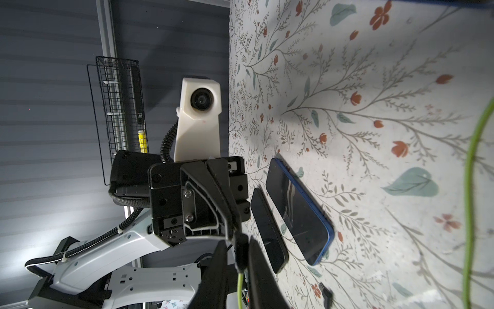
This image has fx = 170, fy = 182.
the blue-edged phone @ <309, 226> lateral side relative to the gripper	right
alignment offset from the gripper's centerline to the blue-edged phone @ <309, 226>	right by 88 mm, then down by 90 mm
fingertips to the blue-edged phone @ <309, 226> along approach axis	95 mm
